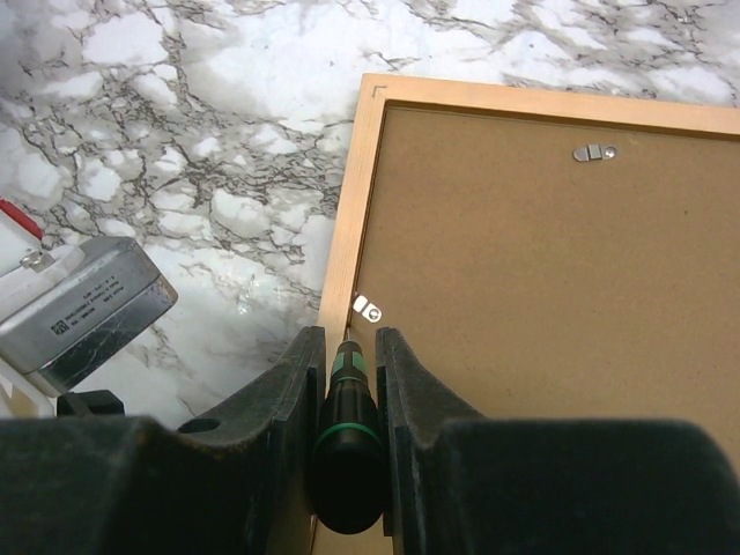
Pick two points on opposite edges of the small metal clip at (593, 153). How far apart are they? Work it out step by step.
True size: about 2.3 cm
Opposite edges: (574, 153), (616, 153)
Size in the image = 616 - 574 = 42 px
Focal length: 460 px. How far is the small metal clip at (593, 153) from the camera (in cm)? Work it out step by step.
Distance = focal length * true size / size in the image = 460 * 2.3 / 42 = 25.2 cm
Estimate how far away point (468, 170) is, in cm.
24.6
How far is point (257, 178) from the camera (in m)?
0.27
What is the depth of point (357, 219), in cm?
23.8
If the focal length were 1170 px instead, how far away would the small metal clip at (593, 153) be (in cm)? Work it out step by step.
Distance = focal length * true size / size in the image = 1170 * 2.3 / 42 = 64.1 cm
